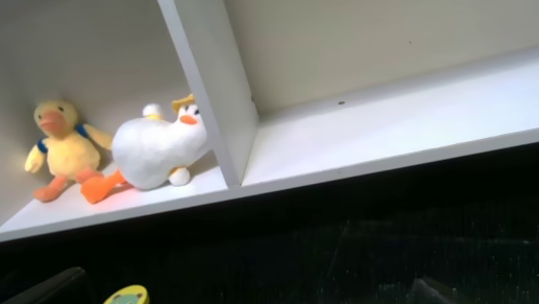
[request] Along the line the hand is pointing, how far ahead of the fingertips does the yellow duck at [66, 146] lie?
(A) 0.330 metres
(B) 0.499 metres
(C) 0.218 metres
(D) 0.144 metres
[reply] A
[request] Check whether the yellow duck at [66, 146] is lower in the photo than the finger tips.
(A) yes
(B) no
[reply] B
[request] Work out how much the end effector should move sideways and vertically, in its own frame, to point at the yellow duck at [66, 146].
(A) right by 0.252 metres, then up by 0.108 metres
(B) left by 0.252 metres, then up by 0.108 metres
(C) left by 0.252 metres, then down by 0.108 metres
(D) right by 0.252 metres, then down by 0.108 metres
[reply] C
